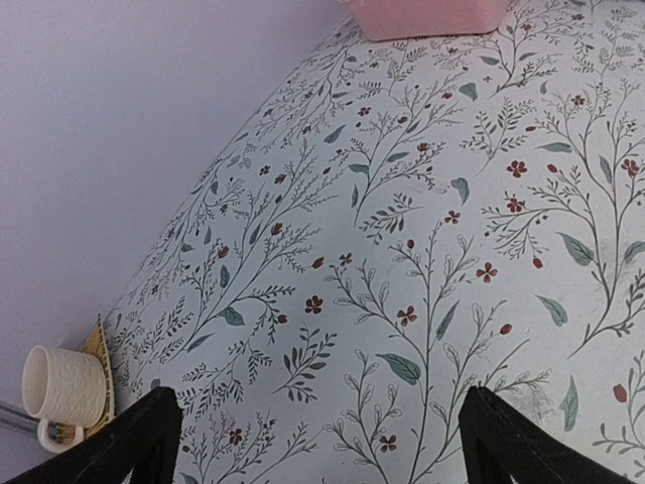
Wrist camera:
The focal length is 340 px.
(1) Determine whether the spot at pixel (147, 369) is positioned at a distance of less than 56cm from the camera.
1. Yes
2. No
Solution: 1
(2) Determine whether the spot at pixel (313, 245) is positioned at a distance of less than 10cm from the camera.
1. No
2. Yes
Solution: 1
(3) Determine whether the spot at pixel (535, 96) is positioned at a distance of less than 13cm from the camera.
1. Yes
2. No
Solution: 2
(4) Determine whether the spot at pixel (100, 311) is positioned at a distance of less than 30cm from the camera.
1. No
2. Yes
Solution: 1
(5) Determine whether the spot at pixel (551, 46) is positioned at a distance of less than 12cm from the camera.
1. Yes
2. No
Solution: 2
